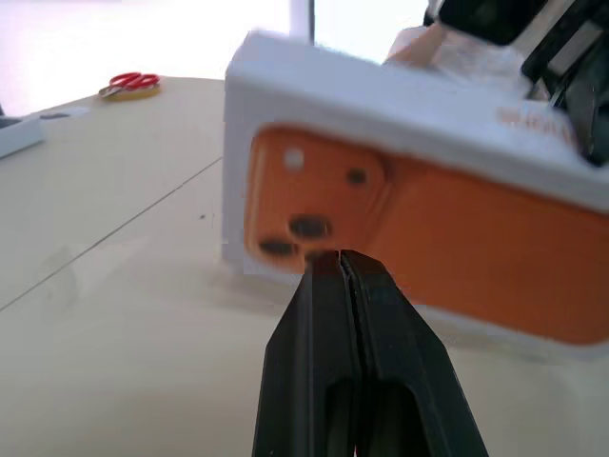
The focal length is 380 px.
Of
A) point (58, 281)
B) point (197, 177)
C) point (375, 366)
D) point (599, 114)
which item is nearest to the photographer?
point (375, 366)

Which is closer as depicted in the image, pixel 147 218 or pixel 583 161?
pixel 583 161

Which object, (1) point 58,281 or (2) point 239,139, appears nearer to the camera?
(2) point 239,139

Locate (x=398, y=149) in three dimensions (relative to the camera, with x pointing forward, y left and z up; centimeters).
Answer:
(11.5, -2.9, 2.5)

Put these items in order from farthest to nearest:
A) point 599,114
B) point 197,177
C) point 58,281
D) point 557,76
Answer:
1. point 197,177
2. point 58,281
3. point 557,76
4. point 599,114

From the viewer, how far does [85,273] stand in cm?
26.3

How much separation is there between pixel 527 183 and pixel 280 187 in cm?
8.0

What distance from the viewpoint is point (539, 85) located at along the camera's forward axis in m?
0.166

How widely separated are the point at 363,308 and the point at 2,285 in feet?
0.950

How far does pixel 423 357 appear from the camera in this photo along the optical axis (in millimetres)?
62

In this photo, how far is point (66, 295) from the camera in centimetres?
24.5

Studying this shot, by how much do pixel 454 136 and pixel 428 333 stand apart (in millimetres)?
66

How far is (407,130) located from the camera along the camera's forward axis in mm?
110

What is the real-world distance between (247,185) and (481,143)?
0.078 metres

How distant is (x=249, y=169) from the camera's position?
13.2 cm

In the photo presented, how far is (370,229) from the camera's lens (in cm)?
13.6

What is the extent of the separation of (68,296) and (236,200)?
0.172m

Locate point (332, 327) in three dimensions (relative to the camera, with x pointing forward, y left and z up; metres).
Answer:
(0.064, -0.005, -0.016)

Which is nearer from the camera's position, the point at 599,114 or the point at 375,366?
the point at 375,366

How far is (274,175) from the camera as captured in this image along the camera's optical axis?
131 millimetres

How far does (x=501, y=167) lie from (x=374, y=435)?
0.087m

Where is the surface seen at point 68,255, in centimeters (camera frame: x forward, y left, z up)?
(28.2, 17.9, -1.9)

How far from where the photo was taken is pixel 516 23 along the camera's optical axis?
16.8cm
